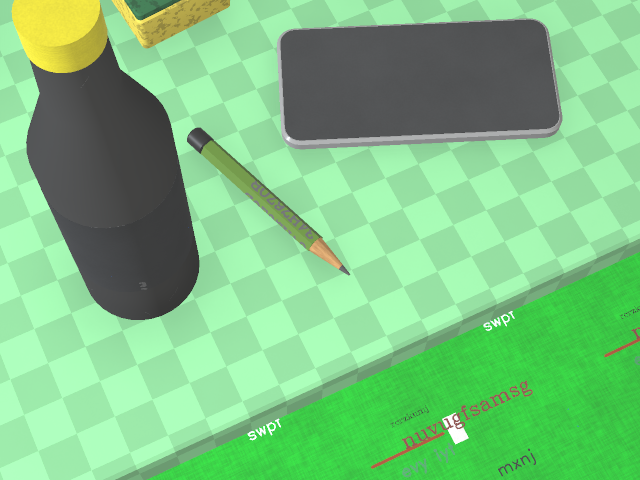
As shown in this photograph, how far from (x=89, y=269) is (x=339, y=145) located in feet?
0.528

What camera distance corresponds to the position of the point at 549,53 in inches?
26.08

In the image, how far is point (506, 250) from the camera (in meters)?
0.624

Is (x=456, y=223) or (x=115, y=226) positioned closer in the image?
(x=115, y=226)

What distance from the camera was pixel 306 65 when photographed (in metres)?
0.658

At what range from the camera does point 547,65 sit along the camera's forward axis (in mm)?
659

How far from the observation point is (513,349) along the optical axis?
1486 mm

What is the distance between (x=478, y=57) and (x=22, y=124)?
0.253m

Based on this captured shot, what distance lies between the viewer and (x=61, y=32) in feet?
1.320

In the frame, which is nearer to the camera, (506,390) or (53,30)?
(53,30)

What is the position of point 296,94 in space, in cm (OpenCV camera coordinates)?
(-1.3, -7.9, 65.0)

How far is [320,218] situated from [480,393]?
88.0cm

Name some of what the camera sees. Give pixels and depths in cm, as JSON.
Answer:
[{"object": "pencil", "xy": [262, 196], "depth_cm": 62.3}, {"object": "bottle", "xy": [106, 163], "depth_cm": 46.5}]

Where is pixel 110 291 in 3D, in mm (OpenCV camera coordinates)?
(-101, 25, 572)

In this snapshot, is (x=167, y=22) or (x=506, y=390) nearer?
(x=167, y=22)

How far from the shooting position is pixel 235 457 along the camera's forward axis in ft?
4.686

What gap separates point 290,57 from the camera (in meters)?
0.660

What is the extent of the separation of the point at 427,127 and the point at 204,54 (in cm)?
13.3
